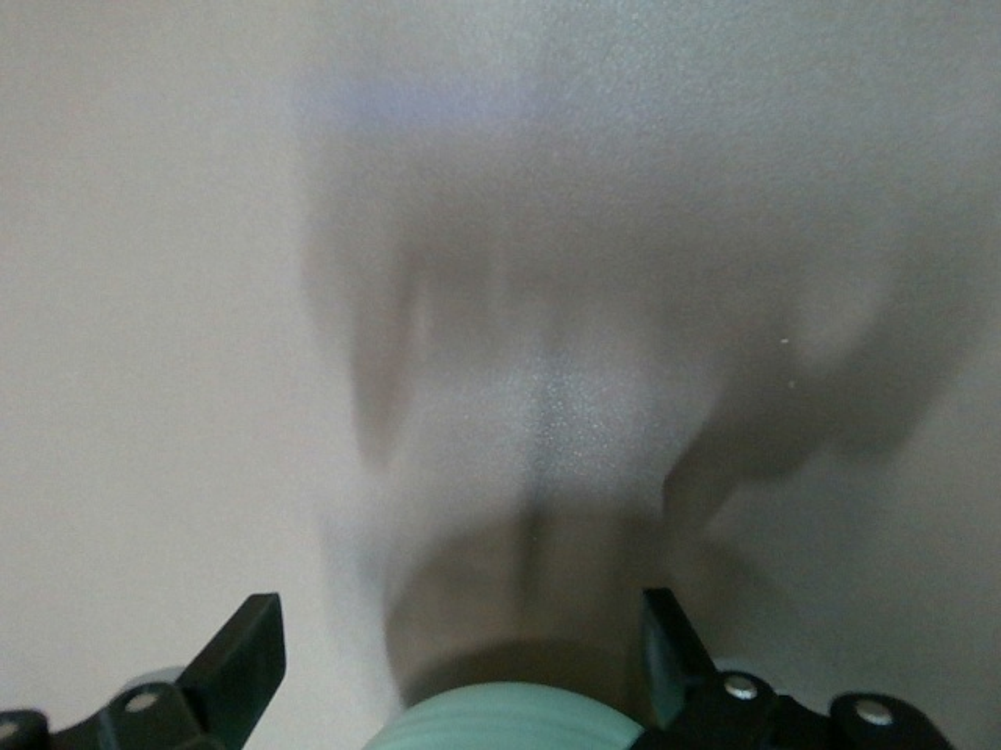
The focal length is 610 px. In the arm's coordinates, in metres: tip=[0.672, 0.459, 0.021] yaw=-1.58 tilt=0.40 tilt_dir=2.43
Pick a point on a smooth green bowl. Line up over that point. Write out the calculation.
Smooth green bowl: at (498, 714)
Where the gripper would land: (484, 550)
Offset right in the picture ~ 0.013 m
Offset up in the picture ~ -0.026 m
Picture right, in the arm's axes = (cos(yaw), sin(yaw)) = (cos(-1.58), sin(-1.58)) = (-0.009, -1.000)
Picture up, in the arm's axes = (-sin(yaw), cos(yaw)) = (1.000, -0.009)
Move = offset right * picture right + offset up * picture up = 0.013 * (-0.009, -1.000) + (-0.026) * (1.000, -0.009) = (-0.026, -0.013) m
Goal = tip + move = (0.672, 0.459) + (-0.026, -0.013) = (0.646, 0.446) m
Length of the move = sqrt((-0.026)**2 + (-0.013)**2) = 0.029 m
Lined up before moving (within 0.02 m)? 0.029 >= 0.02, so no
